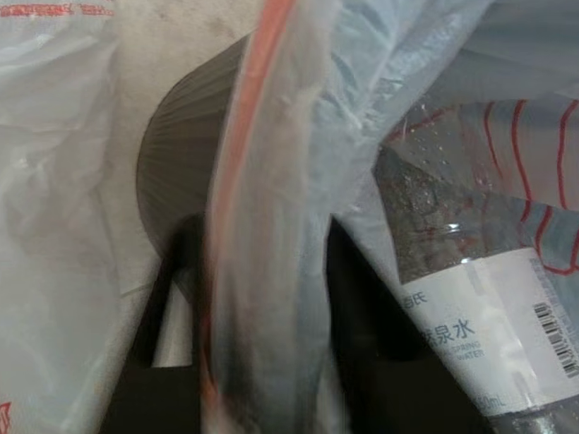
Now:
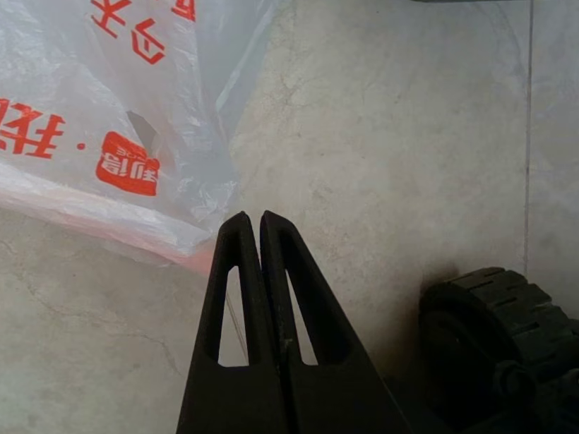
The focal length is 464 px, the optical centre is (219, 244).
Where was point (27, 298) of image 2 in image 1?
out of view
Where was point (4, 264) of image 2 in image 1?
out of view
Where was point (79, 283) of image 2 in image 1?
out of view
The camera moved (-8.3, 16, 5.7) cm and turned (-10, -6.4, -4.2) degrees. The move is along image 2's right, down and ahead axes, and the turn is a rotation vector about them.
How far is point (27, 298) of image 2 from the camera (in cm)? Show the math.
Match in image 1: out of view, so can't triangulate
Depth by eye: about 38.2 cm
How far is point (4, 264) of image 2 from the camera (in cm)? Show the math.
Match in image 1: out of view, so can't triangulate
Depth by eye: about 37.4 cm
